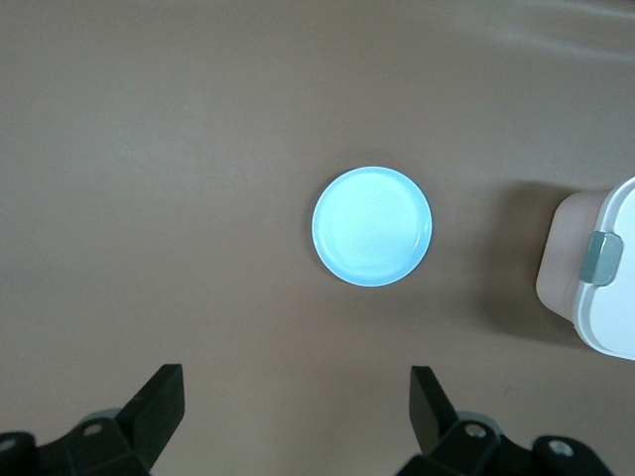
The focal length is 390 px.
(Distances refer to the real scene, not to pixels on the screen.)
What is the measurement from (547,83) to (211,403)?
74.7 cm

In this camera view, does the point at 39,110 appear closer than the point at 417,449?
Yes

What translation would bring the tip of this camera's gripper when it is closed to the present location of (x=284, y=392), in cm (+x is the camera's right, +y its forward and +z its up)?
(-5.1, 47.8, -18.9)

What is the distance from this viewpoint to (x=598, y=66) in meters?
0.595

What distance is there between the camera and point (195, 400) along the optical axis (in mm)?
638

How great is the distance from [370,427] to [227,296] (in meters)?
0.332

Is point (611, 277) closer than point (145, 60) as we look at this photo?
Yes

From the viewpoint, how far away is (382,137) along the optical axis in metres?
0.598

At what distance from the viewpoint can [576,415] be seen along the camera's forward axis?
664 millimetres

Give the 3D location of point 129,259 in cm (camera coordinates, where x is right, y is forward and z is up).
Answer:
(-30.3, 60.7, -2.7)

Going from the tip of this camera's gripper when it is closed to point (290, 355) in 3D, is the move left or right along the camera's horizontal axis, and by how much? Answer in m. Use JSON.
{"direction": "left", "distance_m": 0.040}

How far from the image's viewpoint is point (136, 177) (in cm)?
59.3

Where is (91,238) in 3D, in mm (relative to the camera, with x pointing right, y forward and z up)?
(-361, 602, 6)

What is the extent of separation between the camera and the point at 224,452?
2.138ft

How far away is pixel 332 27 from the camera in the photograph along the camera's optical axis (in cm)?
57.7

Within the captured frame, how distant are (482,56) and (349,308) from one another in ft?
1.467

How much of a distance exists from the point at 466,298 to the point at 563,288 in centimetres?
14.0

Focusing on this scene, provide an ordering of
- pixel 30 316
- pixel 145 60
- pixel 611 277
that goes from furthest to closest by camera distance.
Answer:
pixel 30 316 > pixel 145 60 > pixel 611 277

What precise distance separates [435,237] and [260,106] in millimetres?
343

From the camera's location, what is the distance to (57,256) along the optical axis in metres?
0.603

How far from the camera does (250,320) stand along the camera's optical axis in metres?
0.626

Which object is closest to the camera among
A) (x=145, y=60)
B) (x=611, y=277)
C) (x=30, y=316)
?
(x=611, y=277)

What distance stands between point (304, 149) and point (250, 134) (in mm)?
85

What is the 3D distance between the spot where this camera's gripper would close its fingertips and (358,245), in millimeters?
456

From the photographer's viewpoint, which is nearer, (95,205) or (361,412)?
(95,205)

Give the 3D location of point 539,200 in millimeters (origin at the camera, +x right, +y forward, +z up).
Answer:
(353, 617, 67)

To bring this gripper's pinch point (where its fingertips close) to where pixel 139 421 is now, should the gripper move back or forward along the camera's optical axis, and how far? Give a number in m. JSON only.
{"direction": "back", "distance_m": 0.049}
